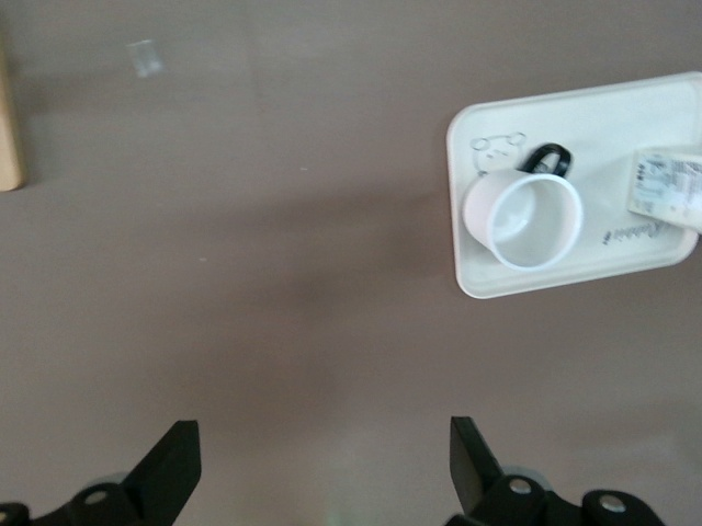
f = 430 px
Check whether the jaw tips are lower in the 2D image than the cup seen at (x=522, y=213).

Yes.

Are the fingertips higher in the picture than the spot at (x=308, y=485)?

Yes.

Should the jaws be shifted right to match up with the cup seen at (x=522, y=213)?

yes

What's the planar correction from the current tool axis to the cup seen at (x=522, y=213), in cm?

To center the cup seen at (x=522, y=213) on the tool axis, the gripper moves 20.3 cm right and 9.7 cm up.

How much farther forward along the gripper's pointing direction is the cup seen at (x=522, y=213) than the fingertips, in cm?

The gripper's remaining advance to be level with the cup seen at (x=522, y=213) is 33.3 cm.

